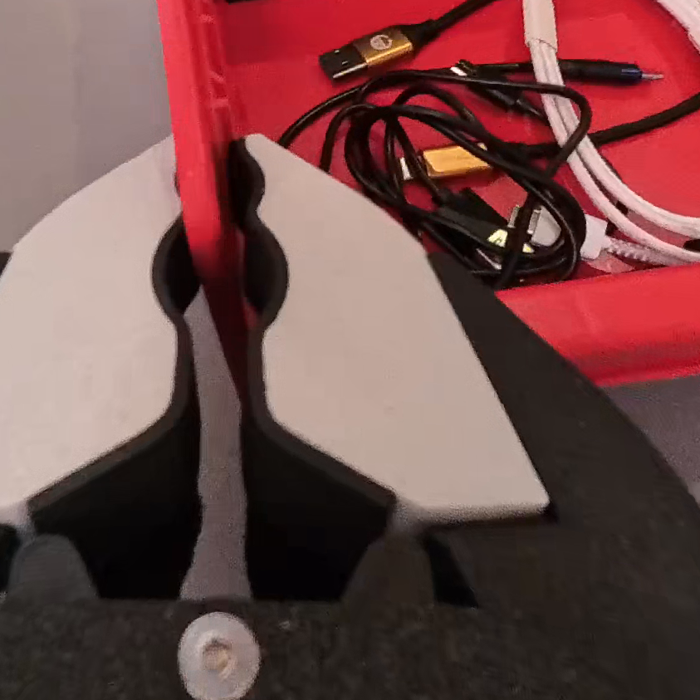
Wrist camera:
> Which one is more in the foreground, the spot at pixel (106, 154) or the spot at pixel (133, 215)? Format: JSON
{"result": "spot at pixel (133, 215)"}
> I'd like to know which is nearer the camera: the spot at pixel (129, 296) or the spot at pixel (579, 79). Format: JSON
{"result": "spot at pixel (129, 296)"}
> In this picture, how far from the camera is the spot at pixel (218, 422), in inches? Roughly is fine. Format: JSON
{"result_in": 8}
> So how far away from us is the spot at pixel (140, 505) in this picture, in inches? Roughly is fine. Format: JSON
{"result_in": 3}
> Estimate the distance from the camera to the spot at pixel (96, 669). I need it in inches. Roughly is fine. Format: JSON
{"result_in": 2}
